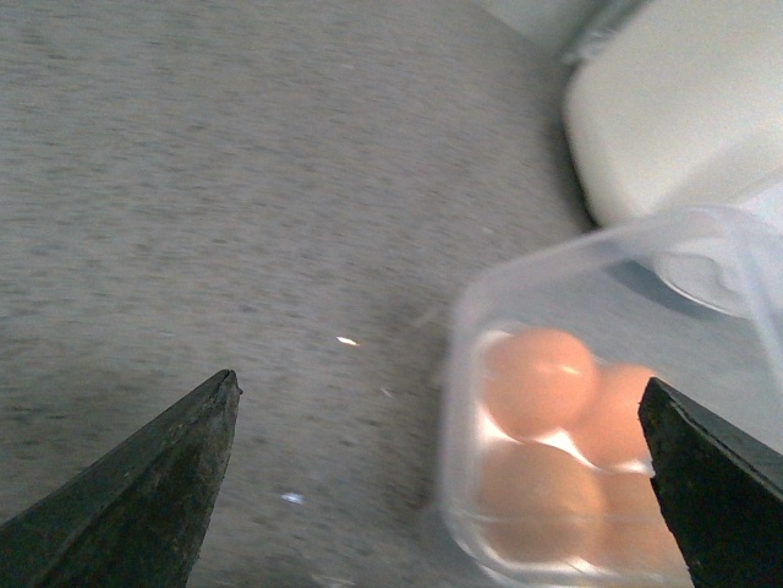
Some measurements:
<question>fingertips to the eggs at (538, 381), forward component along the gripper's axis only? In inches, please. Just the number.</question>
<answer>2.2</answer>
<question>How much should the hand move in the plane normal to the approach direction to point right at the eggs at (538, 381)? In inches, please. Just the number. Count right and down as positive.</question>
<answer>+1.6, +1.7</answer>
